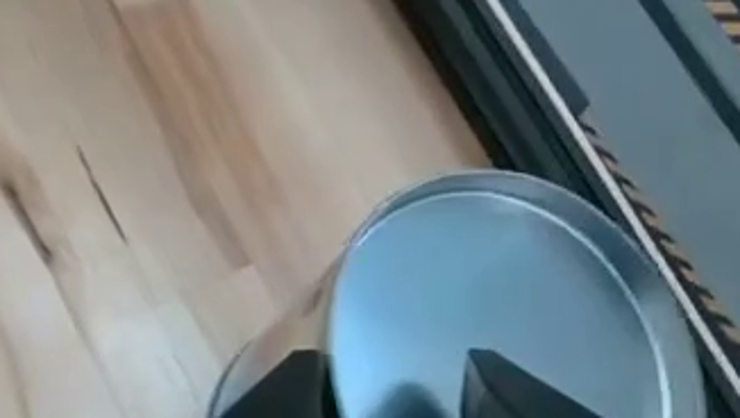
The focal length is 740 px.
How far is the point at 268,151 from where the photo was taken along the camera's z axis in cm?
23.4

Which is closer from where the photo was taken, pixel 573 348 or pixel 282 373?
pixel 282 373

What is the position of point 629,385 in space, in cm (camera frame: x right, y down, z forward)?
(4.2, 2.9, 12.2)

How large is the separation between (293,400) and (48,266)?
0.443 feet

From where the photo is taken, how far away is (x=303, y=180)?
0.23 meters

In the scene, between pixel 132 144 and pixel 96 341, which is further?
pixel 132 144

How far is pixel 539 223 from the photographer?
4.99 inches

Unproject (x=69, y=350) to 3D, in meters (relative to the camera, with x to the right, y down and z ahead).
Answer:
(-0.079, 0.037, 0.186)

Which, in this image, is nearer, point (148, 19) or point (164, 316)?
point (164, 316)

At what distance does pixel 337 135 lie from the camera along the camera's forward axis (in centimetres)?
24.6

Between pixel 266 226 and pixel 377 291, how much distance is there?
0.12m

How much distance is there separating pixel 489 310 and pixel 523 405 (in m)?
0.04

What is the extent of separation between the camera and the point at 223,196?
0.727 feet

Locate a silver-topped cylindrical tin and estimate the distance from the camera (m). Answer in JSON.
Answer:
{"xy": [541, 301], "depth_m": 0.122}

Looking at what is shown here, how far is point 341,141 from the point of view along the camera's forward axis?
24.6 centimetres

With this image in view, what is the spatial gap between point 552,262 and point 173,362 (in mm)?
114

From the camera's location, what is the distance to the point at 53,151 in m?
0.21

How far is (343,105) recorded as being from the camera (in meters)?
0.25
